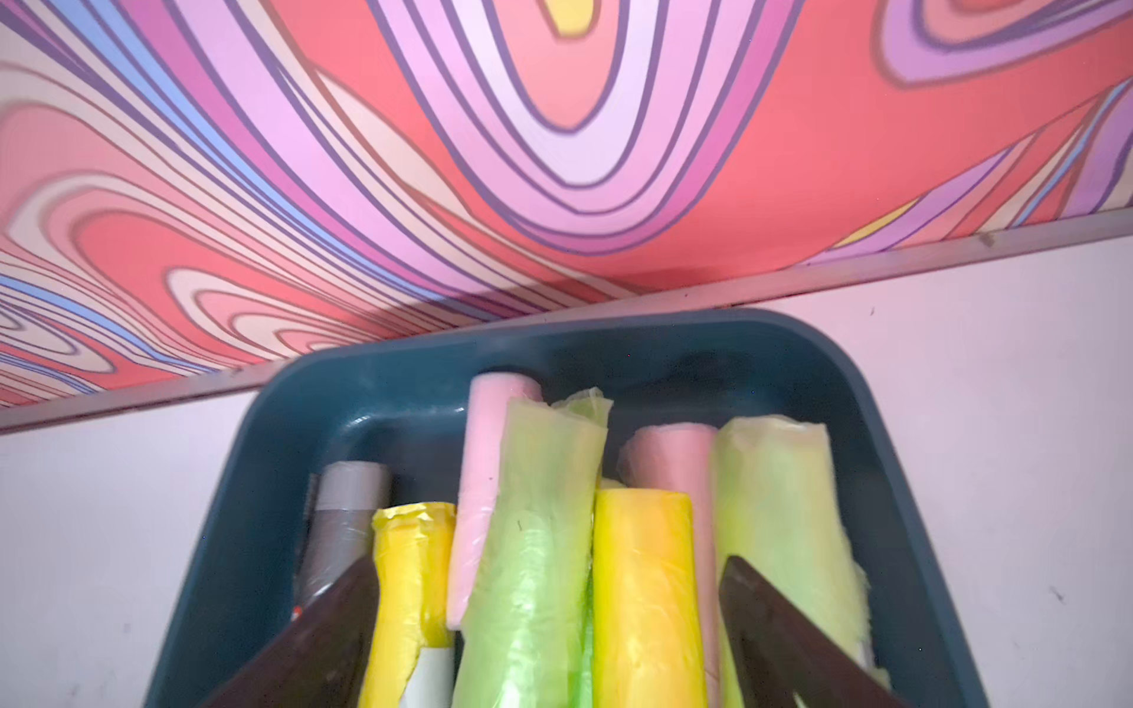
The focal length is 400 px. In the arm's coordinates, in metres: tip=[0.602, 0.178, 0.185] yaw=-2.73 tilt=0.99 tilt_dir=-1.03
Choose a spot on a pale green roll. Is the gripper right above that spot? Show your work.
Pale green roll: at (525, 615)
Going straight down, the gripper lands at: (586, 585)
Gap right in the image ≈ -0.025 m
Gap up in the image ≈ -0.010 m
Image right, in the arm's axes = (cos(yaw), sin(yaw)) = (cos(-2.73), sin(-2.73)) = (-0.916, -0.400)
Image up, in the arm's axes = (-sin(yaw), cos(yaw)) = (0.400, -0.916)
Move = gap right · image right + gap up · image up = -0.025 · (-0.916, -0.400) + (-0.010) · (0.400, -0.916) = (0.019, 0.019) m
New position = tip + move = (0.602, 0.178) + (0.019, 0.019) = (0.621, 0.197) m
Distance to move = √(0.019² + 0.019²) = 0.027 m
Lined up (within 0.02 m)? 0.027 ≥ 0.02, so no
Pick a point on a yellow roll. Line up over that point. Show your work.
Yellow roll: at (647, 625)
Going straight down, the gripper lands at: (586, 585)
Gap right in the image ≈ 0.023 m
Gap up in the image ≈ -0.012 m
Image right, in the arm's axes = (cos(yaw), sin(yaw)) = (cos(-2.73), sin(-2.73)) = (-0.916, -0.400)
Image up, in the arm's axes = (-sin(yaw), cos(yaw)) = (0.400, -0.916)
Move = gap right · image right + gap up · image up = 0.023 · (-0.916, -0.400) + (-0.012) · (0.400, -0.916) = (-0.026, 0.002) m
New position = tip + move = (0.602, 0.178) + (-0.026, 0.002) = (0.576, 0.180) m
Distance to move = √((-0.026)² + 0.002²) = 0.026 m
Lined up before the move (within 0.02 m)? 0.026 ≥ 0.02, so no
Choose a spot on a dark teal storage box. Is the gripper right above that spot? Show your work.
Dark teal storage box: at (367, 402)
Going straight down, the gripper lands at: (586, 585)
Gap right in the image ≈ -0.166 m
Gap up in the image ≈ 0.112 m
Image right, in the arm's axes = (cos(yaw), sin(yaw)) = (cos(-2.73), sin(-2.73)) = (-0.916, -0.400)
Image up, in the arm's axes = (-sin(yaw), cos(yaw)) = (0.400, -0.916)
Move = gap right · image right + gap up · image up = -0.166 · (-0.916, -0.400) + 0.112 · (0.400, -0.916) = (0.197, -0.036) m
New position = tip + move = (0.602, 0.178) + (0.197, -0.036) = (0.799, 0.142) m
Distance to move = √(0.197² + (-0.036)²) = 0.200 m
Lined up (within 0.02 m)? 0.200 ≥ 0.02, so no
